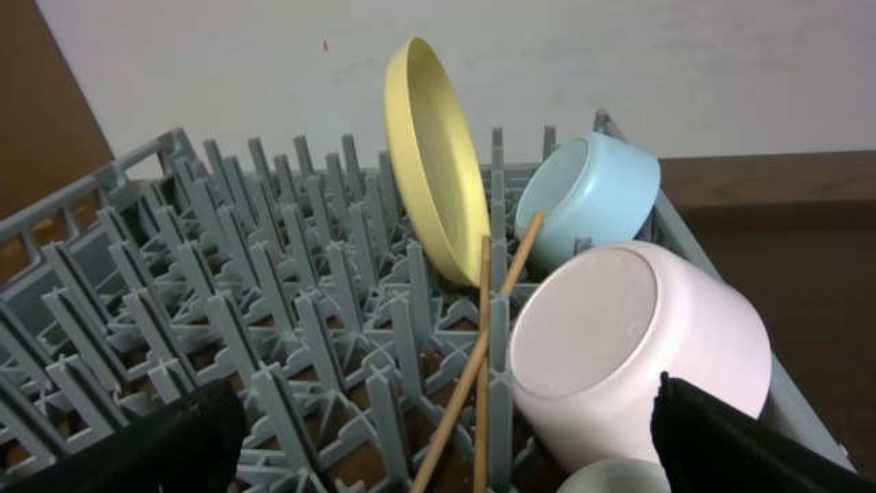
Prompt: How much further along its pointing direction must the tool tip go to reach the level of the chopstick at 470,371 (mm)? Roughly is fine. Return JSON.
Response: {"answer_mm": 120}

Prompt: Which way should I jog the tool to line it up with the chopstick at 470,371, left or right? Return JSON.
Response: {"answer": "right"}

